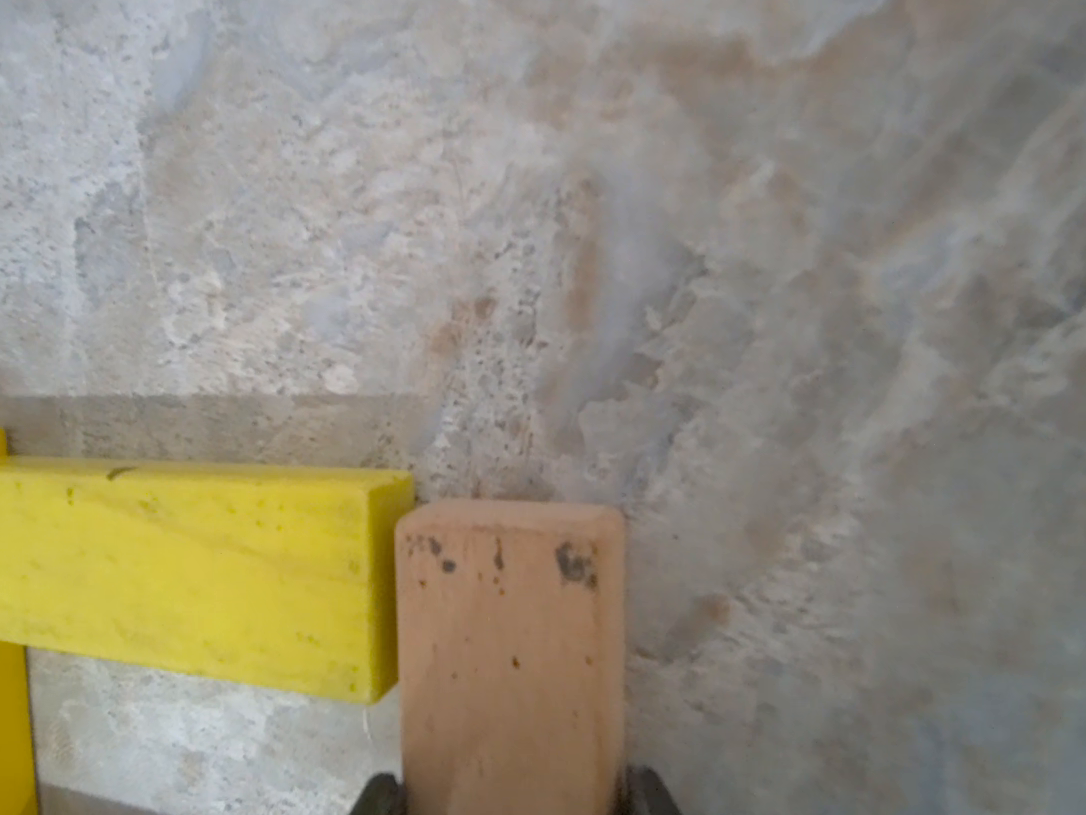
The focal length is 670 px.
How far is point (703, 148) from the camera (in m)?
0.09
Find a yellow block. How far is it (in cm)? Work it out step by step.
Pixel: (217, 570)
Edge pixels: (168, 668), (178, 463)
Size in the image = sqrt((178 - 168)^2 + (668 - 463)^2) = 205 px
True size: about 3.1 cm
Depth = focal length * true size / size in the image = 670 * 3.1 / 205 = 10.1 cm
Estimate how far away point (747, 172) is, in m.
0.09
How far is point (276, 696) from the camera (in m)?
0.12
